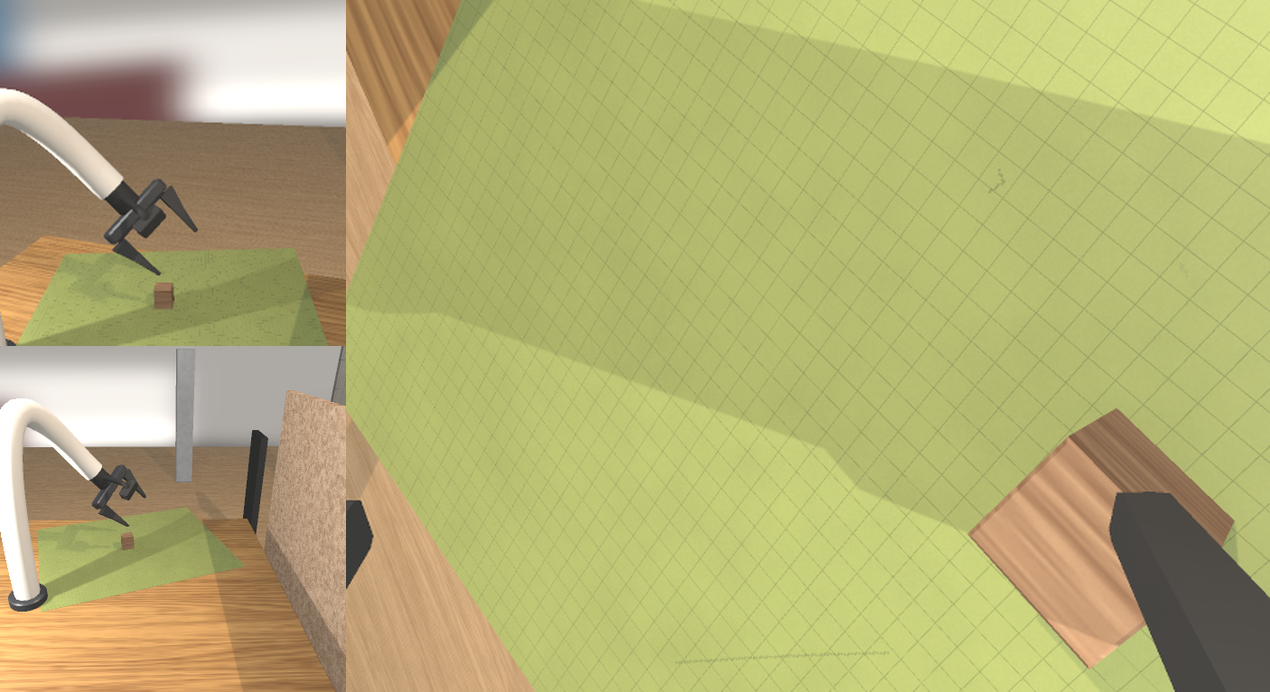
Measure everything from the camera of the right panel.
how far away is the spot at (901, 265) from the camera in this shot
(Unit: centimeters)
23.4 centimeters
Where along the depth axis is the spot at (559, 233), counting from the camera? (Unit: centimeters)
30.7 centimeters
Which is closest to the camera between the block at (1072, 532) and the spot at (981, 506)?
the block at (1072, 532)
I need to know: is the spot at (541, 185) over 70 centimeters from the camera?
no
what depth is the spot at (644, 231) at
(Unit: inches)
11.2 inches
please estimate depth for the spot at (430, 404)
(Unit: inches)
14.1 inches
